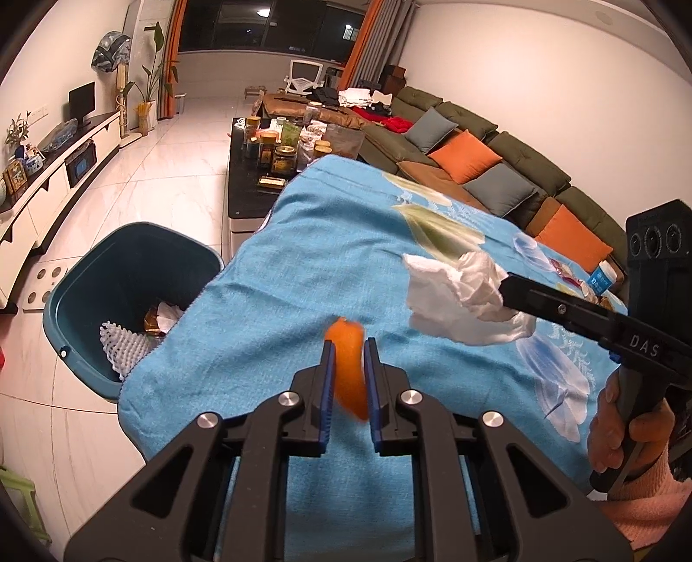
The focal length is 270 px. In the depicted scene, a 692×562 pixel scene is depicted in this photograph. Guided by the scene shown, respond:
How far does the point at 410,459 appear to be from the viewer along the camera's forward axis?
128mm

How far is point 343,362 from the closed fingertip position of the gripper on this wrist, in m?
0.016

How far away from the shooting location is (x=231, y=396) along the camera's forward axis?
0.123m

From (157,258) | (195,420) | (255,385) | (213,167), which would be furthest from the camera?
(213,167)

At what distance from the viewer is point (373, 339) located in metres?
0.121

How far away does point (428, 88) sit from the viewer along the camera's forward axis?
2434 millimetres

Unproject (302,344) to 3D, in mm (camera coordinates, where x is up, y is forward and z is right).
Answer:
(-42, 163, -30)

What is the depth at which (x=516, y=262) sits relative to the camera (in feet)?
1.160

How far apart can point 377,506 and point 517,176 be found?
1851 millimetres

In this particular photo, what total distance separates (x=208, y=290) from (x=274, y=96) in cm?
291.1

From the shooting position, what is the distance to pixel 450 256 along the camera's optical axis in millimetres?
299

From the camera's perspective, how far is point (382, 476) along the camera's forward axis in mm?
116

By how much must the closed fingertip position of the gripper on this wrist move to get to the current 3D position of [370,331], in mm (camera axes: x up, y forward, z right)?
(-3, 57, 16)

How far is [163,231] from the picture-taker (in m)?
0.264

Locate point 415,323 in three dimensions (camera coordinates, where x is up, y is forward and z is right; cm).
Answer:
(-2.7, 15.6, 4.0)

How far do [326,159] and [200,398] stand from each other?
1.210 feet

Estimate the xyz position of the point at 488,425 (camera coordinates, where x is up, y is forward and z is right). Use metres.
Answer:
(-0.044, 0.063, 0.042)

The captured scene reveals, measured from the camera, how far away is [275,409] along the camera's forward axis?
2.85 inches

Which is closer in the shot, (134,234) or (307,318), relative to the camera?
(307,318)

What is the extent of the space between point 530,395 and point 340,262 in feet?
0.709

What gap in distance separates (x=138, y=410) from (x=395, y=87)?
12.436 feet

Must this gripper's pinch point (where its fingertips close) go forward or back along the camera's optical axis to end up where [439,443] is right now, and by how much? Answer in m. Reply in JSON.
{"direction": "back", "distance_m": 0.072}

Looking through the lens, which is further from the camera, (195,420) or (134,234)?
(134,234)

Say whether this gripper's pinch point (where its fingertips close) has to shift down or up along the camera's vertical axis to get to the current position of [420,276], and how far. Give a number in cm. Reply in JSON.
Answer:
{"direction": "up", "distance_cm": 3.6}

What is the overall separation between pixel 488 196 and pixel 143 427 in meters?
1.819

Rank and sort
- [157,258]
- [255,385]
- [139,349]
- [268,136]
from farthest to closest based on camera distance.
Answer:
[268,136] → [157,258] → [139,349] → [255,385]

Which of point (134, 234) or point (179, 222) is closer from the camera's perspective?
point (134, 234)
